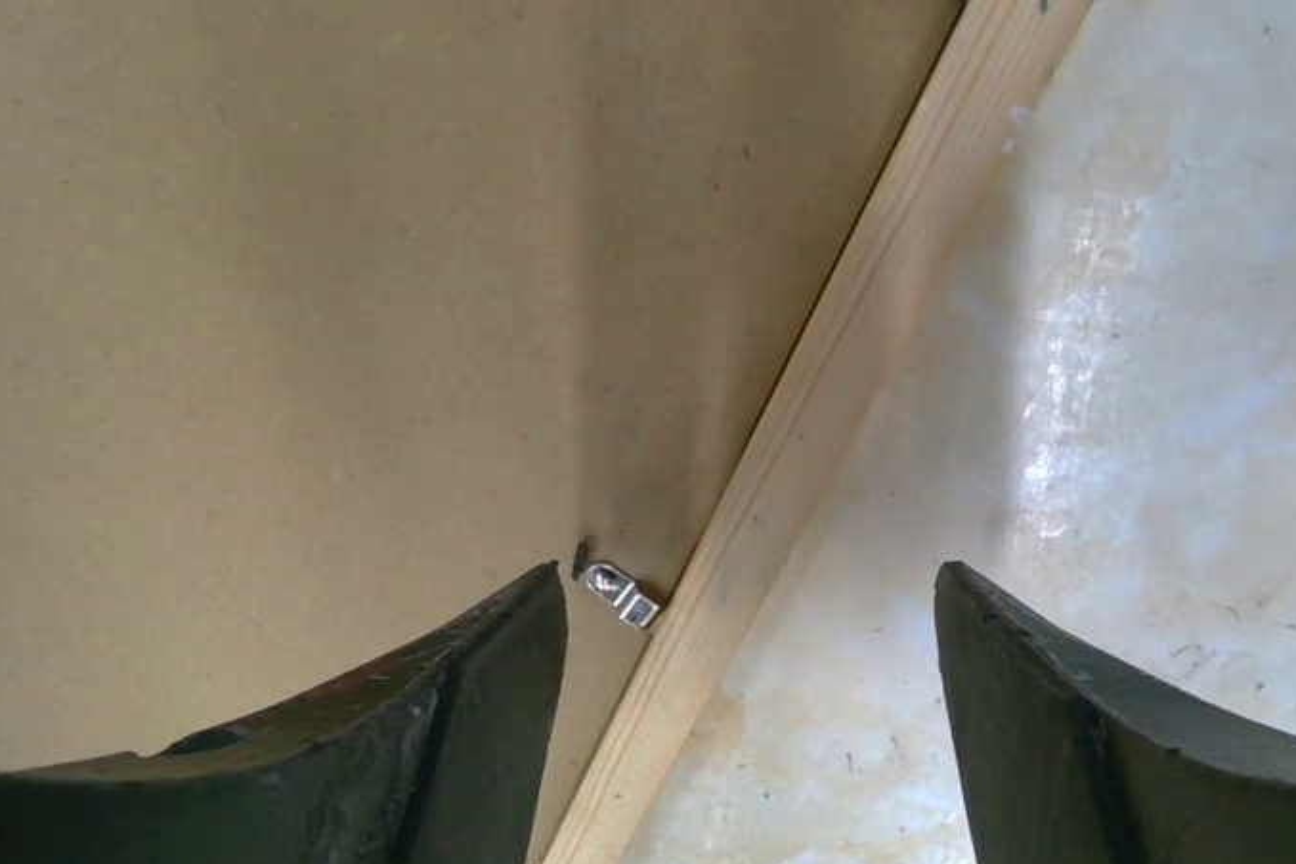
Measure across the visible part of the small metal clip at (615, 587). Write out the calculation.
True span ≈ 2.3 cm
Opposite edges: (575, 552), (653, 620)
Span in the image = √((653 − 575)² + (620 − 552)²) = 103 px
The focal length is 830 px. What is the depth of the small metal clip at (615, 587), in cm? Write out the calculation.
Depth = focal length × true span ÷ span in the image = 830 × 2.3 ÷ 103 = 18.5 cm
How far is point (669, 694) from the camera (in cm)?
18.4
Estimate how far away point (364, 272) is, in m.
0.153
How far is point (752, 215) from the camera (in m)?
0.142
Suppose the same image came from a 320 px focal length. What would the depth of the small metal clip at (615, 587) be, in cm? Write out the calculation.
Depth = focal length × true span ÷ span in the image = 320 × 2.3 ÷ 103 = 7.1 cm
